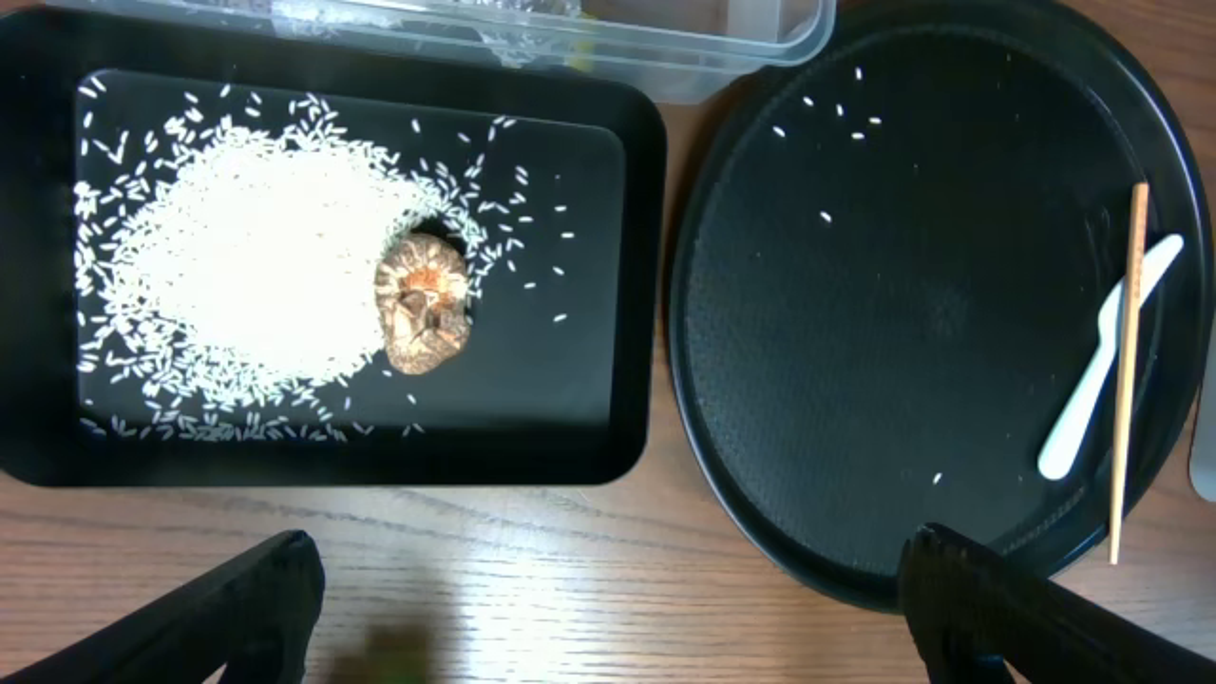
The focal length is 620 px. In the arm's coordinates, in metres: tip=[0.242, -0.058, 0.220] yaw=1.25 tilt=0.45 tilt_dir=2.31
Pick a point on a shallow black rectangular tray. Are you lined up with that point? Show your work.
Shallow black rectangular tray: pixel (534, 407)
Spot straight below the gripper: (507, 377)
Error right in the image ≈ 0.014 m
Error up in the image ≈ -0.016 m
Image right, in the arm's axes = (cos(yaw), sin(yaw)) = (cos(1.25), sin(1.25)) = (0.315, 0.949)
Image up, in the arm's axes = (-sin(yaw), cos(yaw)) = (-0.949, 0.315)
Move = error right × image right + error up × image up = 0.014 × (0.315, 0.949) + (-0.016) × (-0.949, 0.315) = (0.020, 0.008) m
New position = tip + move = (0.242, -0.058) + (0.020, 0.008) = (0.262, -0.050) m
Distance to move = √(0.020² + 0.008²) = 0.022 m
Lined up (within 0.02 m)? 0.022 ≥ 0.02, so no
